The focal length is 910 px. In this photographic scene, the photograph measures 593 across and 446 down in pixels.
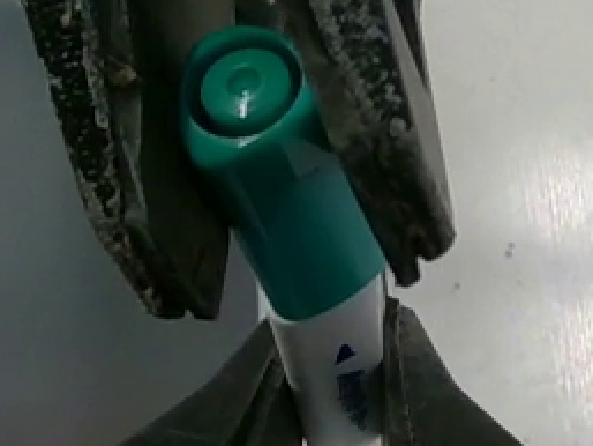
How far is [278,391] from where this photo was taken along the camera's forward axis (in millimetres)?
110

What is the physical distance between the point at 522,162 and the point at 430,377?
47.4cm

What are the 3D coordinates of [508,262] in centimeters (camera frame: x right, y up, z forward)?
(13.0, -2.4, 54.6)

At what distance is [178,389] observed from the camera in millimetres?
666

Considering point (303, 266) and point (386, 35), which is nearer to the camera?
point (386, 35)

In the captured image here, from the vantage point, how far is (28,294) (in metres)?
0.792

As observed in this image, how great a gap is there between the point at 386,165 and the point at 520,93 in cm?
53.3

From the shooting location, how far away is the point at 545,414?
50.6 centimetres

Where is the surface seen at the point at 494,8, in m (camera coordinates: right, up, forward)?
(0.135, 0.146, 0.605)

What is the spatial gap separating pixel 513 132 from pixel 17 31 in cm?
55.5

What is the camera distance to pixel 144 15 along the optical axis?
0.227 ft

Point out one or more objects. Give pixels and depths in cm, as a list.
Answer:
- white pen [354,437]: 13.1 cm
- teal pen cap [268,188]: 8.1 cm

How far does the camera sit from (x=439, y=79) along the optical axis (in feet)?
2.020

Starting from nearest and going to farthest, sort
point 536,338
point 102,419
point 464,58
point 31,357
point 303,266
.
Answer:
point 303,266 < point 536,338 < point 464,58 < point 102,419 < point 31,357

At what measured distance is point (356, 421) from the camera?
0.127m

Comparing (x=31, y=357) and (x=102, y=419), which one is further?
(x=31, y=357)

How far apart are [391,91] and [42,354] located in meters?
0.737

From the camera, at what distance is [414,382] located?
4.14 inches
